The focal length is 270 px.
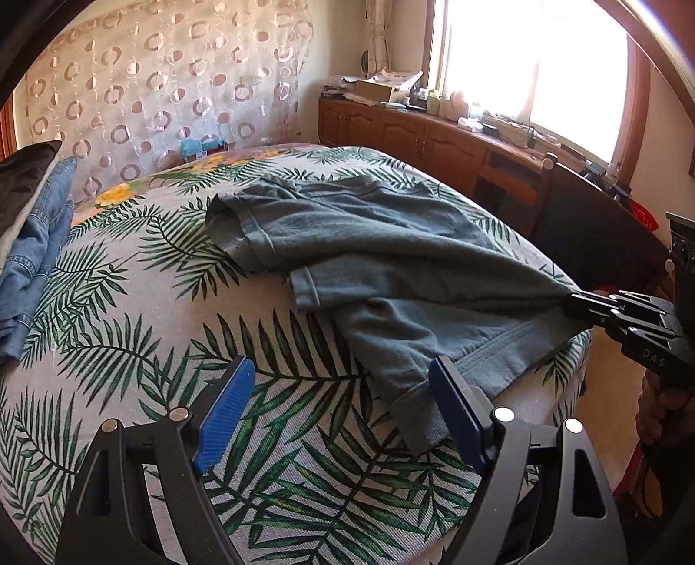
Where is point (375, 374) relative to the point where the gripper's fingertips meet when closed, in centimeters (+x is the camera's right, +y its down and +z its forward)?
(1.9, 0.8, 0.6)

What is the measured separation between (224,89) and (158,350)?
2.03 metres

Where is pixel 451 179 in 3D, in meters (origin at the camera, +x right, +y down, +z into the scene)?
(0.580, -0.598, 1.241)

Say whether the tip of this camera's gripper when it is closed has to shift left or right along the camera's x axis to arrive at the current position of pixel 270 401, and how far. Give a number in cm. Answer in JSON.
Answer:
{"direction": "left", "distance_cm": 3.7}

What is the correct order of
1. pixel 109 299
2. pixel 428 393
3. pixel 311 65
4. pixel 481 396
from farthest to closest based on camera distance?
pixel 311 65, pixel 109 299, pixel 428 393, pixel 481 396

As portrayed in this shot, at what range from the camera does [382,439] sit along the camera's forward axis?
12.1 centimetres

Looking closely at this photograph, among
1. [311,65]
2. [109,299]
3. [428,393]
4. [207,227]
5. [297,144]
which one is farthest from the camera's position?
[311,65]

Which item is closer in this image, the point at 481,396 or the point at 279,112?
the point at 481,396

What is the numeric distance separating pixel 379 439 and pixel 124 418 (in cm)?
14.7

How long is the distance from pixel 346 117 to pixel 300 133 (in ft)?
1.50

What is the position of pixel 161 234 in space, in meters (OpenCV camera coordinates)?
(-0.184, -0.061, 0.229)

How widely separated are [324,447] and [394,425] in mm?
38

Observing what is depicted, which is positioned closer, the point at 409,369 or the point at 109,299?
the point at 409,369

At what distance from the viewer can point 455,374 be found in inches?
3.69

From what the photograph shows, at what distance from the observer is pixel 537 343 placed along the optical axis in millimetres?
153

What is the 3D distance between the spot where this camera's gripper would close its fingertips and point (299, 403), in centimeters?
3.1

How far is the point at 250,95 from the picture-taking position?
58.40 inches

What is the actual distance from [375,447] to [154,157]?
6.919ft

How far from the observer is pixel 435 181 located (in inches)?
13.96

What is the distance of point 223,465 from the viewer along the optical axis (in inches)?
4.07

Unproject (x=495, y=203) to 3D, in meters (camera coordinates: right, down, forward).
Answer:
(0.786, -0.461, 1.155)

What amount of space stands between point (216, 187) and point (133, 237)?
126 mm

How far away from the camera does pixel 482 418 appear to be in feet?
0.23

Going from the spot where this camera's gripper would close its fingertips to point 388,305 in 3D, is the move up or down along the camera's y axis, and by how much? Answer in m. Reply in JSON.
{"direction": "up", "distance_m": 0.028}

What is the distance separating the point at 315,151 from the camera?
16.23 inches

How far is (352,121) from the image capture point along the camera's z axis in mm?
1628

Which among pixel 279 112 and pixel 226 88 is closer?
pixel 226 88
